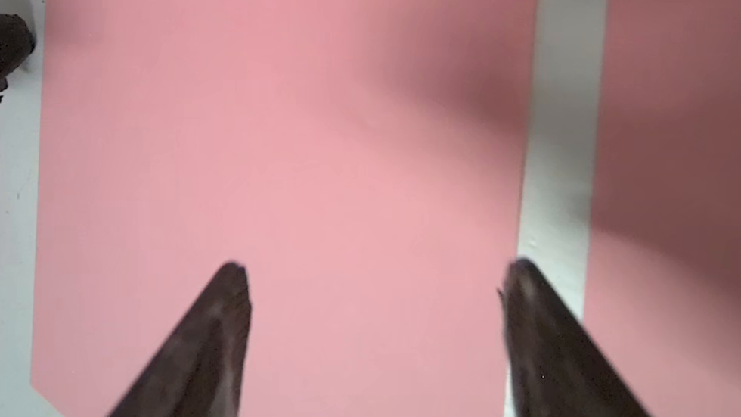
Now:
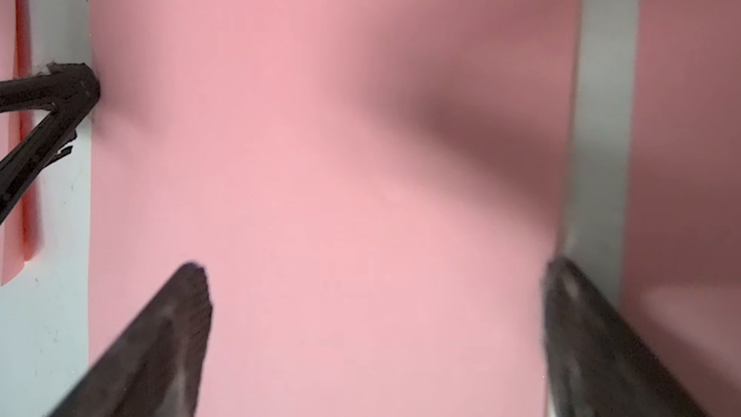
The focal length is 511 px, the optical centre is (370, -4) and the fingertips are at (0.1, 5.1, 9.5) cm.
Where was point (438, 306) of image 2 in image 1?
[417, 288]
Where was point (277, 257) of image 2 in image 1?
[257, 250]
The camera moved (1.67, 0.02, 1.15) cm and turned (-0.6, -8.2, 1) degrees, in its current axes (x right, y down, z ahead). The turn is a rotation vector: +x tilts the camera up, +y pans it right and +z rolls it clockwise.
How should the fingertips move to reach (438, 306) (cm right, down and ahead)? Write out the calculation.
Same point in image 1: (417, 288)
Lens distortion: small
Corrected for the turn = (417, 288) rotated by (0.6, 8.2, -1) degrees = (497, 286)
Disparity in x = 497 - 438 = 59 px
Pixels from centre = 497 - 370 = 127 px
Depth = (focal length * move right - pixels from centre * move ahead) / disparity = (511 * 1.67 - 127 * 1.15) / 59 = (853.37 - 146.05) / 59 = 707.32 / 59 = 12.0 cm
Right of the camera ≈ 1.6 cm
Down from the camera ≈ 6.8 cm
From the fingertips = (right, down, depth) - fingertips = (1.6, 6.8, 12.0) - (0.1, 5.1, 9.5) = (1.5, 1.7, 2.5) cm
Would the fingertips close on that exact spot? no
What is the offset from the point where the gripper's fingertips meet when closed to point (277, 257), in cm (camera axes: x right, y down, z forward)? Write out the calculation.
Same point in image 1: (257, 250)
Lens distortion: small
Corrected for the turn = (257, 250) rotated by (0.6, 8.2, -1) degrees = (336, 240)
Disparity in x = 336 - 277 = 59 px
Pixels from centre = 336 - 370 = -34 px
Depth = (focal length * move right - pixels from centre * move ahead) / disparity = (511 * 1.67 - (-34) * 1.15) / 59 = (853.37 - (-39.1)) / 59 = 892.47 / 59 = 15.1 cm
Right of the camera ≈ -2.8 cm
Down from the camera ≈ 7.2 cm
From the fingertips = (right, down, depth) - fingertips = (-2.8, 7.2, 15.1) - (0.1, 5.1, 9.5) = (-2.9, 2.1, 5.6) cm
Would the fingertips close on that exact spot? no
